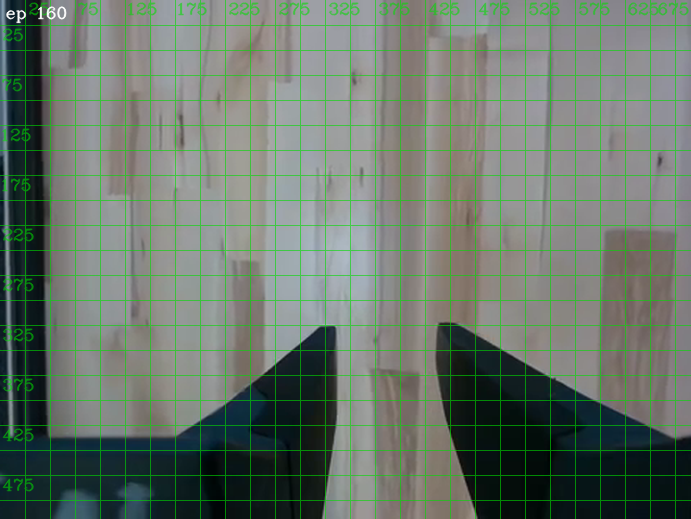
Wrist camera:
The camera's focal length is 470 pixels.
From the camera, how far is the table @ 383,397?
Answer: 380 millimeters
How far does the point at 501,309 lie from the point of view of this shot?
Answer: 358 millimeters
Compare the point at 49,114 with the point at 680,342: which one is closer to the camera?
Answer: the point at 680,342
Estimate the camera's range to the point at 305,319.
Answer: 391 millimeters
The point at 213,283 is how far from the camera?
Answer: 407 millimeters
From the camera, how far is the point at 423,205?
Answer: 368 millimeters
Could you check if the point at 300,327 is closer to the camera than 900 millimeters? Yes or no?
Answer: yes
